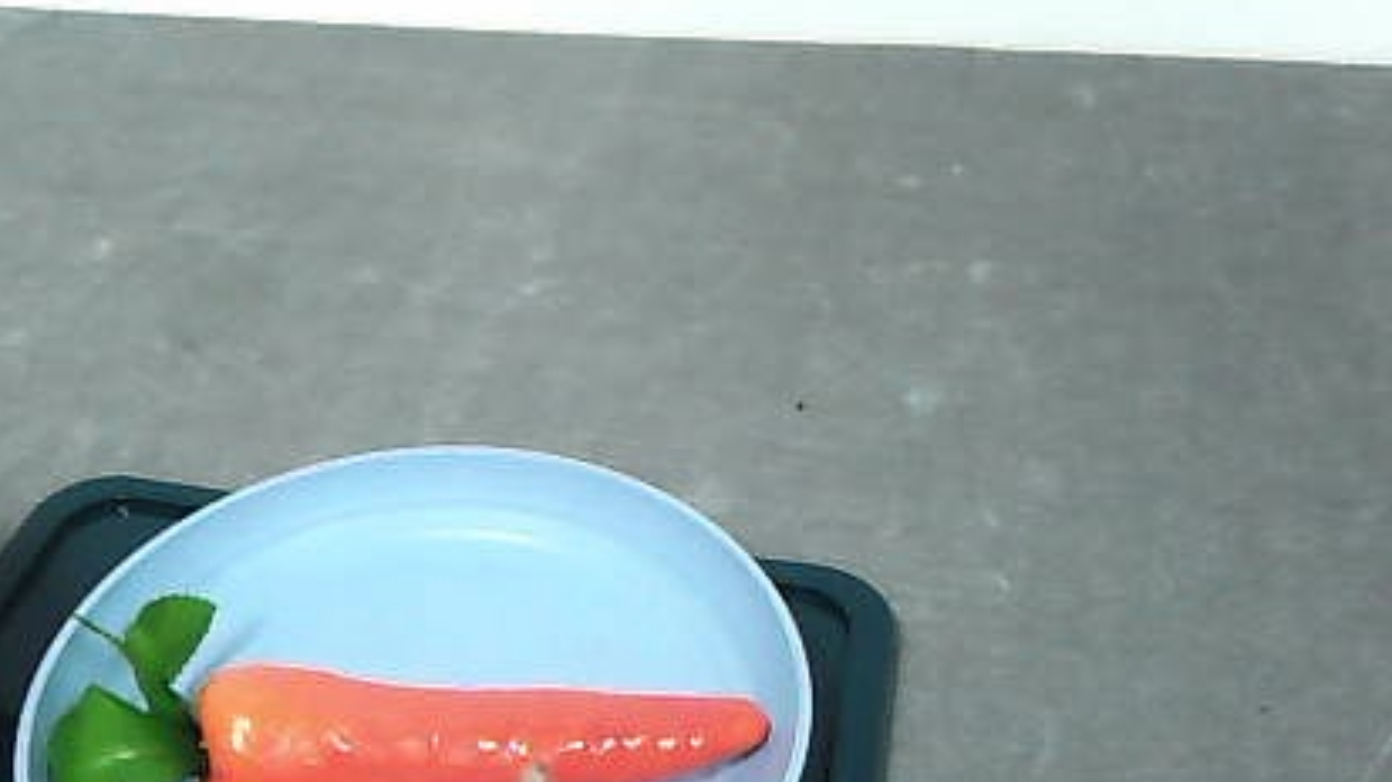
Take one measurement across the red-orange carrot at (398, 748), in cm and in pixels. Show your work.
True size ~ 13.2 cm
Opposite edges: (203, 748), (749, 748)
Size in the image = 749 - 203 = 546 px
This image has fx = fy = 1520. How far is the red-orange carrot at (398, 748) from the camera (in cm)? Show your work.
Depth = focal length * true size / size in the image = 1520 * 13.2 / 546 = 36.7 cm
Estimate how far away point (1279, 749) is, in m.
0.391
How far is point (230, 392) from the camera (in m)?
0.541
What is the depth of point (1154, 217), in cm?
58.9
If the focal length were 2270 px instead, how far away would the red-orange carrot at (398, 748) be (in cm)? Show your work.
Depth = focal length * true size / size in the image = 2270 * 13.2 / 546 = 54.9 cm
